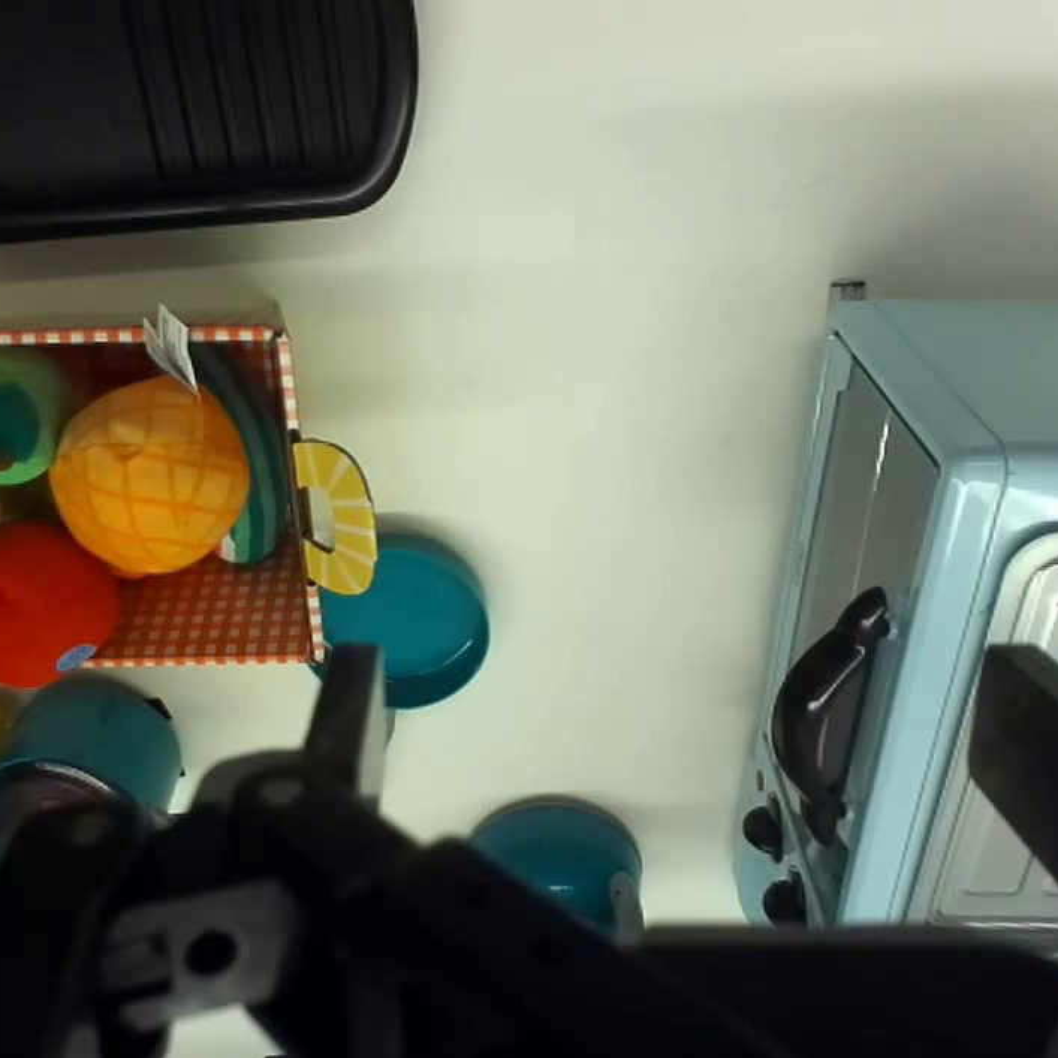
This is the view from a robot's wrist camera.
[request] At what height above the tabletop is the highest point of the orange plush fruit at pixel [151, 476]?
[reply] 13.8 cm
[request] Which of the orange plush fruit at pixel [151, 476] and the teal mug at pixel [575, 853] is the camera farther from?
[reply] the teal mug
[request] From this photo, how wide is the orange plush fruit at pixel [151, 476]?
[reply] 8.7 cm
